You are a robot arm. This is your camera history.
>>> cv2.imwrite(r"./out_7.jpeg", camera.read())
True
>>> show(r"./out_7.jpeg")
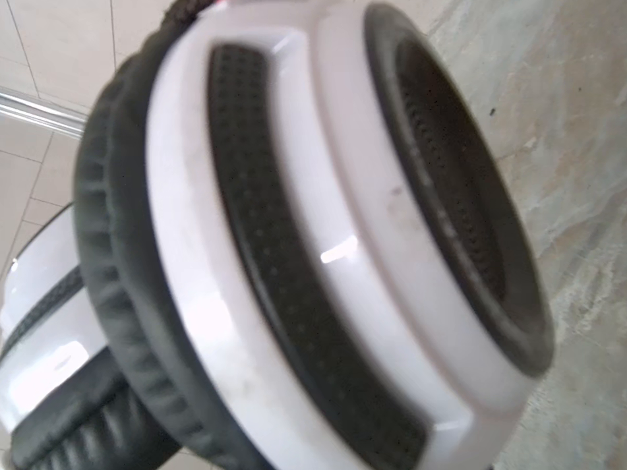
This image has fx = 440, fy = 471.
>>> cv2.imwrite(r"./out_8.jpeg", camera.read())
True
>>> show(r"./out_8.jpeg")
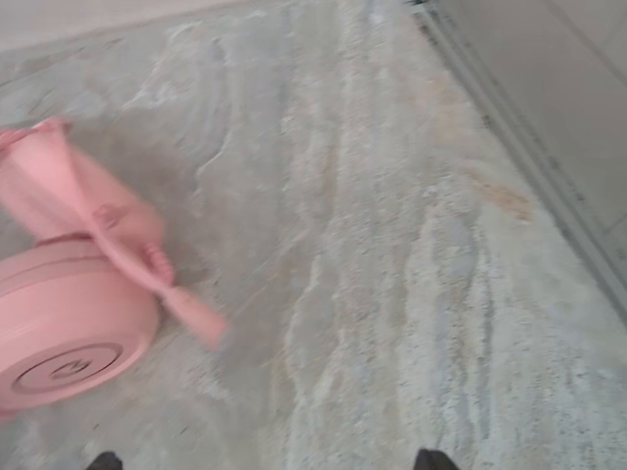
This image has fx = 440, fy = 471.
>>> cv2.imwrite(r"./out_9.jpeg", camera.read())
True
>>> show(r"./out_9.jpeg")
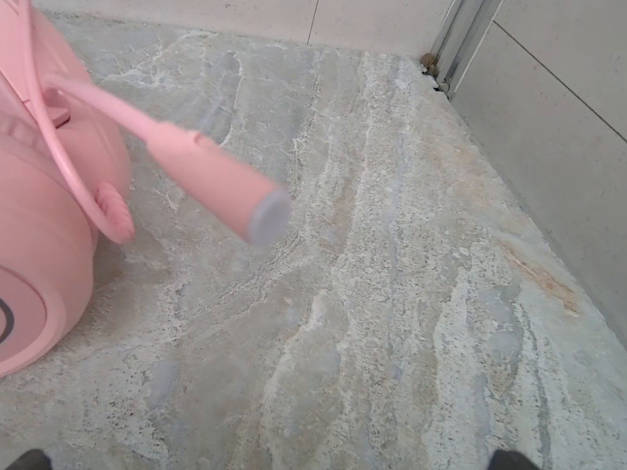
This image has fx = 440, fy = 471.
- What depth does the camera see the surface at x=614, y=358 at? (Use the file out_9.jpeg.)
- about 26.3 cm
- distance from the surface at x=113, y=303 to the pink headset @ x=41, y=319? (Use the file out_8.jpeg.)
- about 3.1 cm
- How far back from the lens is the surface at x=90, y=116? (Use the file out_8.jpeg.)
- about 36.3 cm
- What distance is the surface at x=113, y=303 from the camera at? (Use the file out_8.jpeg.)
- about 20.5 cm
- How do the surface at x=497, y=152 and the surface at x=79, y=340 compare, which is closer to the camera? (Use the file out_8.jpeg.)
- the surface at x=79, y=340
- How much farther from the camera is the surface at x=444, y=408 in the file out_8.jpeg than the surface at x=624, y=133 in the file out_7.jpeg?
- 5.2 cm
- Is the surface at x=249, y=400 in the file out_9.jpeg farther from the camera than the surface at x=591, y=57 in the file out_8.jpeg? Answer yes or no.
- no
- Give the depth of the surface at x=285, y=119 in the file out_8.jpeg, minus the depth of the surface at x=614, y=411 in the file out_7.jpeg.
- 17.6 cm
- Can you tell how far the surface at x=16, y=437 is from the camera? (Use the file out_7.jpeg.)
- about 9.6 cm
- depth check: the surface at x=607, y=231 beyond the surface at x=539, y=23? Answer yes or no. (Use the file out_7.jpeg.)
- no
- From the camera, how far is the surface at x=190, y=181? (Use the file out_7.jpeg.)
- about 6.1 cm
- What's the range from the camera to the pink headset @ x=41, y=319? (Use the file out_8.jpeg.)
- about 18.7 cm
